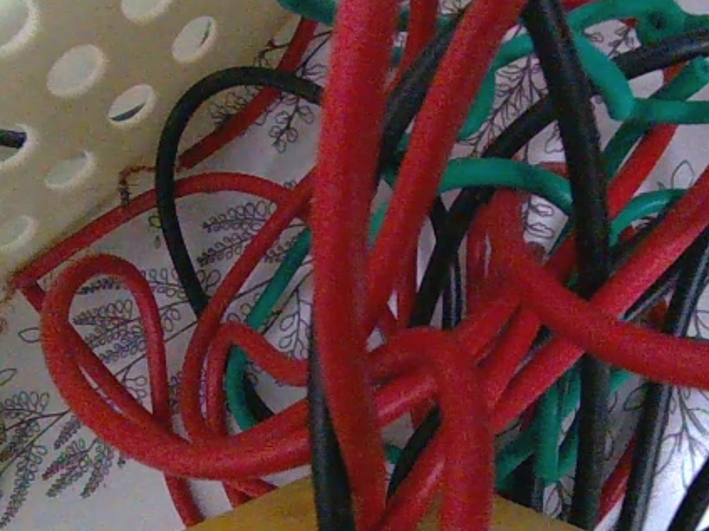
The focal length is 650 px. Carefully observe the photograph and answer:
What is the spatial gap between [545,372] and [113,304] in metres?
0.09

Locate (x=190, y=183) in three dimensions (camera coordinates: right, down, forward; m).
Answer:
(-0.031, -0.015, 0.123)

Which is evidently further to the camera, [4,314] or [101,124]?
[4,314]

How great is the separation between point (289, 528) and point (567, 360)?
3.8 centimetres

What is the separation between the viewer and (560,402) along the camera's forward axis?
0.10 meters

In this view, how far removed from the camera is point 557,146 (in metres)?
0.12

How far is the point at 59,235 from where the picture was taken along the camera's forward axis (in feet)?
0.40

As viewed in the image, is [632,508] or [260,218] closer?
[632,508]

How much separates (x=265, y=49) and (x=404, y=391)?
0.09 m

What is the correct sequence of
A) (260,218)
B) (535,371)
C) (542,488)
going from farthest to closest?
(260,218) > (542,488) > (535,371)

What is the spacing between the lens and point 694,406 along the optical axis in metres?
0.11

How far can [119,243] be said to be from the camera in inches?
5.07

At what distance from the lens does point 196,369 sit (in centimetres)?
11.0

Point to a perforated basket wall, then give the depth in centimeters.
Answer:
(27, 66), 8.2 centimeters

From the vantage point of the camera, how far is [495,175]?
3.36 inches

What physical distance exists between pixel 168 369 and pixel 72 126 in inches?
1.92

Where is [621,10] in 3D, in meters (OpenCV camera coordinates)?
(0.039, -0.038, 0.095)

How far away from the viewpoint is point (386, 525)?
0.07m
